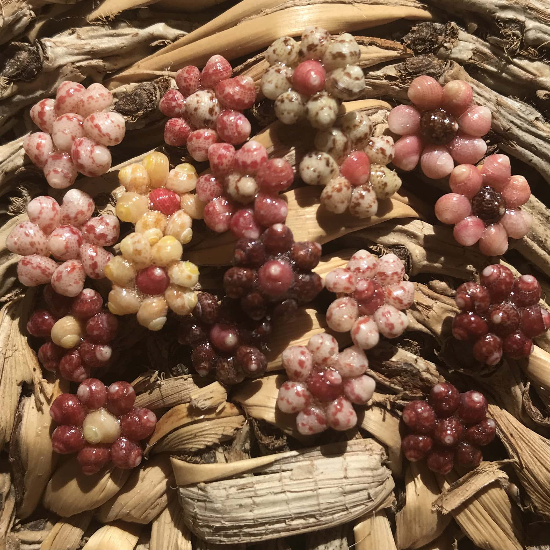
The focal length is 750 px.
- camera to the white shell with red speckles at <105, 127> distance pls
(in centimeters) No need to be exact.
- Close to 9 cm.
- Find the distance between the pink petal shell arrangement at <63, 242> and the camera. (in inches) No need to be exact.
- That's 3 in.
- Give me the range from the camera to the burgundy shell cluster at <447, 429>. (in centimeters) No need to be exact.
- About 9 cm.
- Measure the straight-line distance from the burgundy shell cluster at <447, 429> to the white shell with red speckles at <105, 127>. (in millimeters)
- About 52 mm apart.
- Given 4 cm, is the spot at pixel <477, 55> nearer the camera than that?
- No.
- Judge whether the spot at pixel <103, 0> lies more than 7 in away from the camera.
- No.
